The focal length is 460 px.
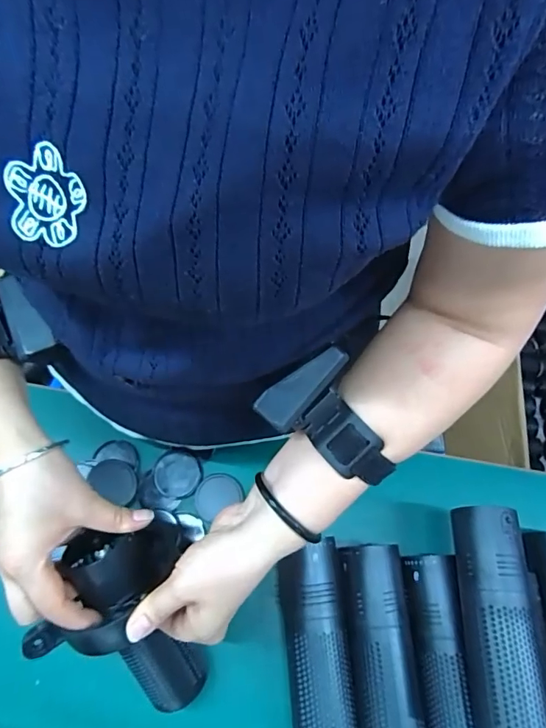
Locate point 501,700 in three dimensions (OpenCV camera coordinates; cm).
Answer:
(16.7, 24.5, 34.7)

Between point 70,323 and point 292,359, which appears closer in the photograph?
point 70,323

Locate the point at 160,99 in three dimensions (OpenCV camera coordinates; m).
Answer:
(-0.038, -0.090, 0.155)

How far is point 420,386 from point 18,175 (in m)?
0.24

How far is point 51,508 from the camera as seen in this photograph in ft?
1.04

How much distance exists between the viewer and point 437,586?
1.383ft

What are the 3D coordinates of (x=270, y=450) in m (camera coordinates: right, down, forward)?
(-0.003, 0.094, 0.504)

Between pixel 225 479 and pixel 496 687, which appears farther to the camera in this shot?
pixel 225 479

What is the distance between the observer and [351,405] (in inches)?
12.16

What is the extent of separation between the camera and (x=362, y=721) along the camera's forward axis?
1.275 feet

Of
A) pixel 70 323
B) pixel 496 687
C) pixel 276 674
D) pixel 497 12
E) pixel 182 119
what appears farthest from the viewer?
pixel 276 674

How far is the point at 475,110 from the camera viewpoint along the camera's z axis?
14.5cm

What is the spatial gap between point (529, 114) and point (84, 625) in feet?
1.26

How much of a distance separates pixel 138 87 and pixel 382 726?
46.4 cm

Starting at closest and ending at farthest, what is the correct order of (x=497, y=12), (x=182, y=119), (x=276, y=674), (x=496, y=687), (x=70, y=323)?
(x=497, y=12) < (x=182, y=119) < (x=70, y=323) < (x=496, y=687) < (x=276, y=674)

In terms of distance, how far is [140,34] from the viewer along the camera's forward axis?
148mm

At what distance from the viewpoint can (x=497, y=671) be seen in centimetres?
35.5

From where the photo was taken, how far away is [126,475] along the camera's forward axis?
49.0 cm

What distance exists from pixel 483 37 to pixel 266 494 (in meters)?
0.26

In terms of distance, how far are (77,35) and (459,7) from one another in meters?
0.12

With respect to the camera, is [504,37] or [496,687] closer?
[504,37]

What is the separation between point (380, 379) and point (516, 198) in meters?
0.14

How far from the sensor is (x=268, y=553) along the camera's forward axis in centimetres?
30.8
